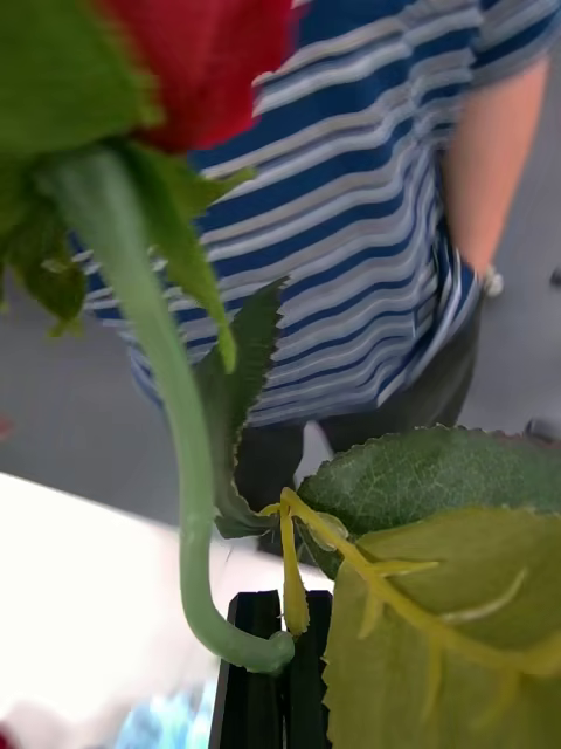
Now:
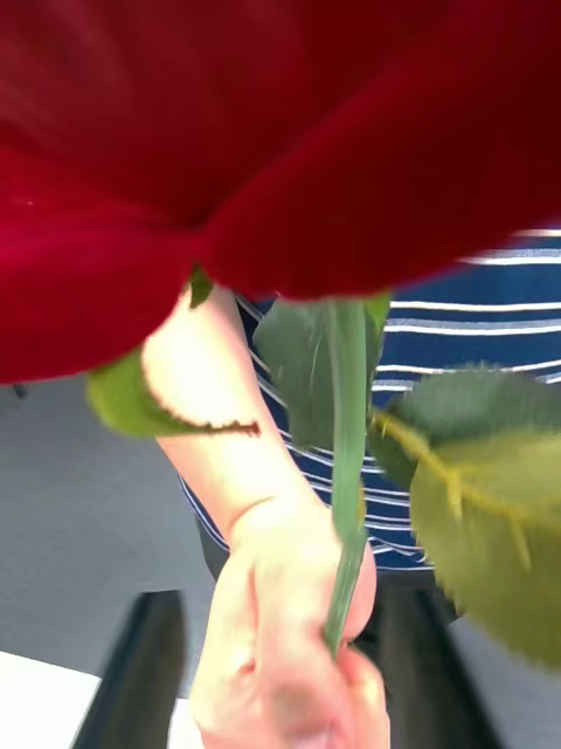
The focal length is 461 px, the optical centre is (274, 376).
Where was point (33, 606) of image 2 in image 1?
[88, 469]
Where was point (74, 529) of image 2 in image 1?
[121, 408]
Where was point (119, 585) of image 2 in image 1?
[159, 456]
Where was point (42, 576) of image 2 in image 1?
[95, 445]
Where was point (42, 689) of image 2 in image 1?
[52, 509]
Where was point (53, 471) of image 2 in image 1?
[102, 357]
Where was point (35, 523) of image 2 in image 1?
[88, 402]
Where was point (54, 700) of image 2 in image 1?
[60, 516]
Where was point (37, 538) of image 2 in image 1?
[90, 414]
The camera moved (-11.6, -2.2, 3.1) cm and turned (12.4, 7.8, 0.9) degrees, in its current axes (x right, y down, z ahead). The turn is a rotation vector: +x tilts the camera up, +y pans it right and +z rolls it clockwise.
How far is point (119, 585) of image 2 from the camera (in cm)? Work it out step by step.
Match in image 1: (159, 456)
Lens distortion: small
With the camera's turn undone = (159, 456) rotated by (-12.4, -7.8, -0.9) degrees = (81, 574)
Disparity in x = 81 - 119 = -38 px
Pixels from centre = 81 - 274 = -193 px
Depth = (focal length * move right - pixels from centre * move ahead) / disparity = (461 * (-11.6) - (-193) * 3.1) / (-38) = (-5347.6 - (-598.3)) / (-38) = -4749.3 / (-38) = 125.0 cm
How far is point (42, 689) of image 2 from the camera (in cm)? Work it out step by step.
Match in image 1: (52, 509)
Lens distortion: too large to triangulate
Estimated depth ~ 43.6 cm
